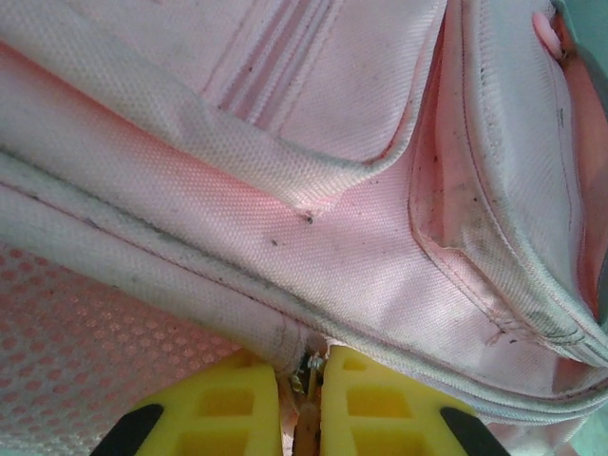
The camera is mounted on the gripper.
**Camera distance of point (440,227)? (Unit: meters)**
0.112 meters

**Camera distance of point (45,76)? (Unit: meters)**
0.065 meters

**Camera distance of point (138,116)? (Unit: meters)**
0.067 meters

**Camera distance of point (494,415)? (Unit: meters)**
0.133 meters

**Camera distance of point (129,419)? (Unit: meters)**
0.061 meters

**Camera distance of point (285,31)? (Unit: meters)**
0.084 meters

